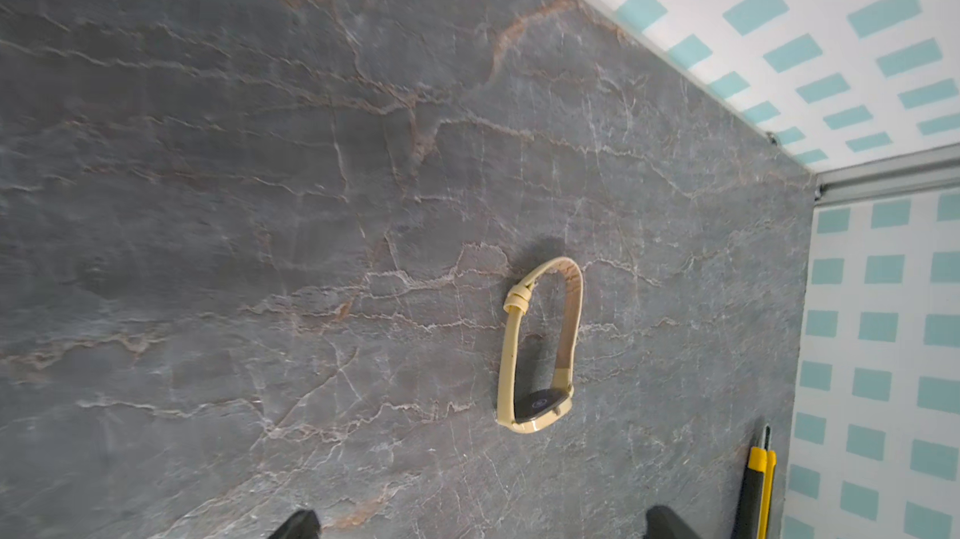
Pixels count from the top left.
(1) Sideways distance, fingertips to the dial? Use centimeters. Round it.
Solution: right: 3
(2) Compute the distance between the fingertips and the beige-strapped watch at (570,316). Use centimeters. Round it. Digits only.
Solution: 14
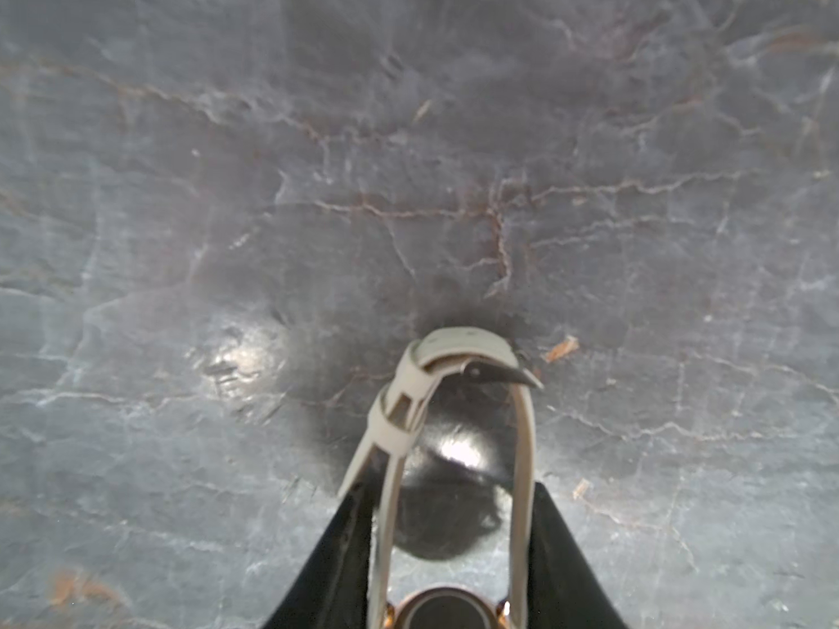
(3) Sideways distance, fingertips to the buckle at (494,373)? Use centimeters. Round it.
Solution: right: 1
(4) Compute the distance between the fingertips and the watch at (462,342). Use centimeters. Round it. Digits only.
Solution: 4
